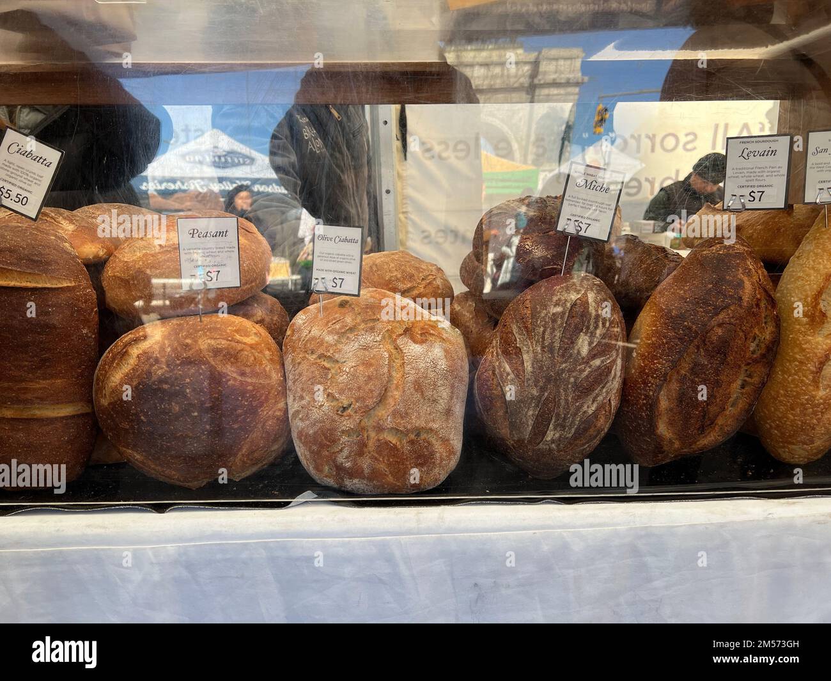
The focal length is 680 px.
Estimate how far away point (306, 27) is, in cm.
78.5
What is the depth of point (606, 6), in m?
0.79
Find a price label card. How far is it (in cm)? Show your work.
Position in the image: (590, 201)
Edges: (581, 238), (598, 168)
Apparent size = √((598 − 581)² + (238 − 168)²) = 72 px
True size ≈ 8.1 cm
Distance from the camera = focal length × true size ÷ apparent size = 680 × 8.1 ÷ 72 = 76.5 cm
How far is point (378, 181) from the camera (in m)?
0.94
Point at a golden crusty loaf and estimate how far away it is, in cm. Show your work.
Position in the image: (698, 355)
Edges: (650, 465), (746, 243)
Apparent size = √((746 − 650)² + (465 − 243)²) = 242 px
True size ≈ 25.8 cm
Distance from the camera = focal length × true size ÷ apparent size = 680 × 25.8 ÷ 242 = 72.5 cm
